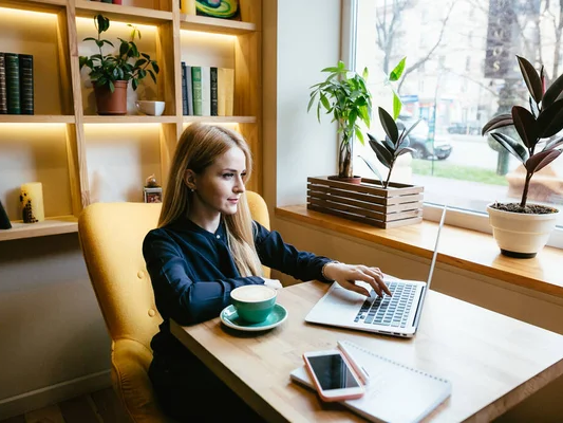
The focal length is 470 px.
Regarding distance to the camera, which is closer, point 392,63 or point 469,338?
point 469,338

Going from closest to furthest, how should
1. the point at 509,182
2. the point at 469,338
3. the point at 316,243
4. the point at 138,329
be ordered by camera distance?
the point at 469,338
the point at 138,329
the point at 509,182
the point at 316,243

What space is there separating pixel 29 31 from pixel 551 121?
187 cm

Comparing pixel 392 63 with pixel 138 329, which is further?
pixel 392 63

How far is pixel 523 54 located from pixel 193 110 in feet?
4.38

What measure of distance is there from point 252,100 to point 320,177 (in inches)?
19.7

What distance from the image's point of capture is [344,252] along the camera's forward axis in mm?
1953

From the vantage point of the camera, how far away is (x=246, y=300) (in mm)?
955

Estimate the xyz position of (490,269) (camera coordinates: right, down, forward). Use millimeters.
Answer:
(619, 170, 1395)

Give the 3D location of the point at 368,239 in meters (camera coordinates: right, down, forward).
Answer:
(0.33, 0.11, 1.81)

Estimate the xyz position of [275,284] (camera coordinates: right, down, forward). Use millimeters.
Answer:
(-16, 190, 1225)

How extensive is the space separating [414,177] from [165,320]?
1.38 metres

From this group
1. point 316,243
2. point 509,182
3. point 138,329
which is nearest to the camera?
point 138,329

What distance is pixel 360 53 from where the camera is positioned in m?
2.32

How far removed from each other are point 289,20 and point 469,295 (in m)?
1.44

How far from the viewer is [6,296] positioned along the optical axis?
6.29 feet

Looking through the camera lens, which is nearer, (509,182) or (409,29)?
(509,182)

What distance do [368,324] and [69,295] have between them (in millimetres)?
1541

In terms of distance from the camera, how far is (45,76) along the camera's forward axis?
1.89 meters

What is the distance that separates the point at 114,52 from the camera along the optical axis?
2.02 m

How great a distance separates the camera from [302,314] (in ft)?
3.48

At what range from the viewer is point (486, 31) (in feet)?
5.90

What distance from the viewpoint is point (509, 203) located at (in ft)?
5.05
